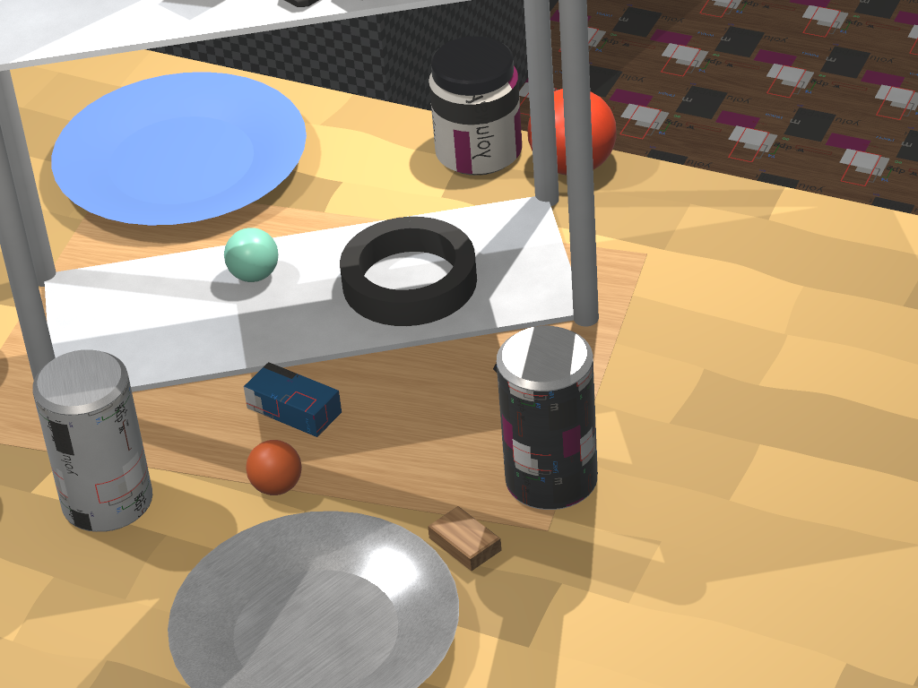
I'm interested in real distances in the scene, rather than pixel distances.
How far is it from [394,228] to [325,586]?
1.189ft

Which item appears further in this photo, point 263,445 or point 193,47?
point 193,47

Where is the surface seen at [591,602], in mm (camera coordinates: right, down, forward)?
(90, 175, 1635)

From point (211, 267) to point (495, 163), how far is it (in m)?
0.253

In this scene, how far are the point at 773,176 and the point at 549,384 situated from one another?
6.271ft

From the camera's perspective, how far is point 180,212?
6.467 feet

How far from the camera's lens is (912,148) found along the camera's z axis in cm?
350.4

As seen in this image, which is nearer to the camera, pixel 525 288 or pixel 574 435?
pixel 574 435

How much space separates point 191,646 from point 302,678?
0.079m

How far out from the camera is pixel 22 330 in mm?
1765

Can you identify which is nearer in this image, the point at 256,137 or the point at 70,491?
the point at 70,491

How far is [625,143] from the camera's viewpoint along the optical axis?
3558 millimetres

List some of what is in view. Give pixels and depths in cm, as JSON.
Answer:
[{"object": "can", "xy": [93, 440], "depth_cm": 165.5}, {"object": "plate", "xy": [315, 606], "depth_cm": 164.4}]

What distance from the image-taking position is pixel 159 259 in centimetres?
193.9

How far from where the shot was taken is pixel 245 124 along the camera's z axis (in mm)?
2069

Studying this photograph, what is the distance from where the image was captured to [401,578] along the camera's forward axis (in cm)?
165.1

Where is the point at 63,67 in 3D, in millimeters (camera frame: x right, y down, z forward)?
(-355, -248, 2165)

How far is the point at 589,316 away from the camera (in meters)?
1.844
